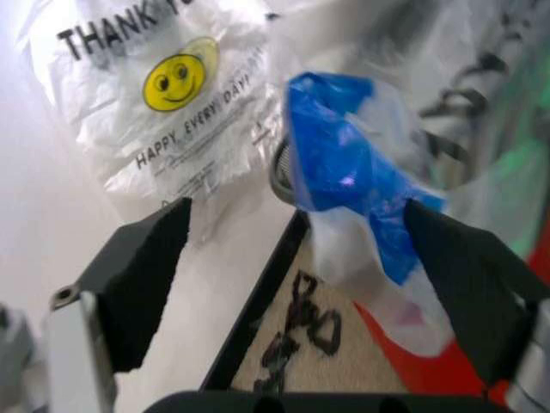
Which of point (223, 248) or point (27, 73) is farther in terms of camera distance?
point (223, 248)

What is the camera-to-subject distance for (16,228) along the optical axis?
339 millimetres

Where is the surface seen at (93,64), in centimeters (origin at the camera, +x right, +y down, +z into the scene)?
(-24.4, -14.8, 37.5)

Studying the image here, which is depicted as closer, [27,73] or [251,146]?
[27,73]

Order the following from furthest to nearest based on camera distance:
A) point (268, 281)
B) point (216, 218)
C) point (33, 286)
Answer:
point (268, 281), point (216, 218), point (33, 286)

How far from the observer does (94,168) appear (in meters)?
0.38

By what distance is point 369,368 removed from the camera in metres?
0.40

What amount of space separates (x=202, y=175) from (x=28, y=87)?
23.3 cm

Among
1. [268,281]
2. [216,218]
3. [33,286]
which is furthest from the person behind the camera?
[268,281]

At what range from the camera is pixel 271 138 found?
497 millimetres

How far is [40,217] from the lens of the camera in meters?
0.35

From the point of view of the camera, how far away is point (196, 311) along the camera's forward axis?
1.588 ft

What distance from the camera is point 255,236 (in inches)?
22.75

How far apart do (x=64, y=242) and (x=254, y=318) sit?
33.5cm

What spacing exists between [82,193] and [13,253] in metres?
0.09

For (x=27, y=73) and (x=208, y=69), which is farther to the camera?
(x=208, y=69)

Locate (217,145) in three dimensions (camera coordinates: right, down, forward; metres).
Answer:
(-0.093, -0.080, 0.467)

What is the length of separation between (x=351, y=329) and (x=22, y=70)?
531mm

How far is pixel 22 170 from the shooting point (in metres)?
0.35

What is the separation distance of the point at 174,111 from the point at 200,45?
0.324 ft

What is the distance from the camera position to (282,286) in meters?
0.60

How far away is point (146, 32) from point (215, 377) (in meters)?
0.44

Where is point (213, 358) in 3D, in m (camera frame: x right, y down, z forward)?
(-0.108, 0.200, 0.503)
